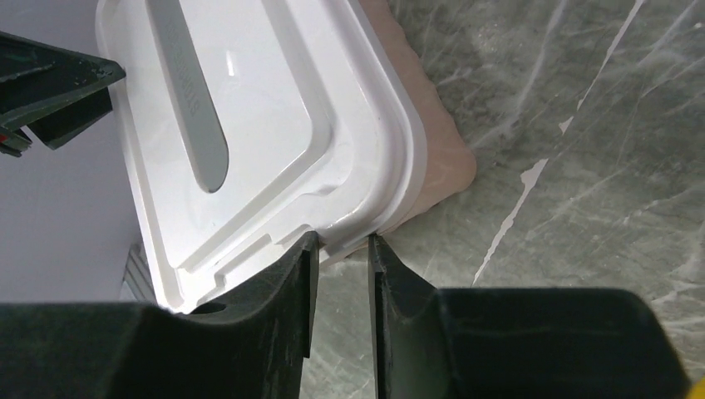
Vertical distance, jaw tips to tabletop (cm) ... 14.6
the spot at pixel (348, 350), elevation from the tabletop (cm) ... 0.0
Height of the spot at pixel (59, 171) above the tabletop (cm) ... 11.8
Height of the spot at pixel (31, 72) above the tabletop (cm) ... 20.4
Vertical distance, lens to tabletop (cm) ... 26.0
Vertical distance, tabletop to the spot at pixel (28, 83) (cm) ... 20.6
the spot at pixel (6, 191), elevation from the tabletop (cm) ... 17.0
